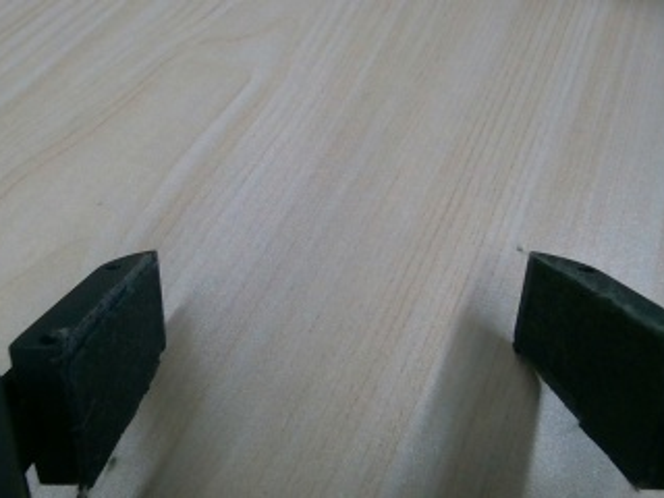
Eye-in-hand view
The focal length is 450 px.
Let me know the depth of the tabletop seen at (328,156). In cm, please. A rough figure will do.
~13 cm
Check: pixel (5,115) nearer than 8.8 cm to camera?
No
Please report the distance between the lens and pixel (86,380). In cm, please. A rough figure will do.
~6 cm
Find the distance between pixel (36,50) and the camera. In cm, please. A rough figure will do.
~14 cm
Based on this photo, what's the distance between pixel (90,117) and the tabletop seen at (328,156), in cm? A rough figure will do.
~7 cm
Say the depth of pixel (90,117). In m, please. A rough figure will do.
~0.13 m
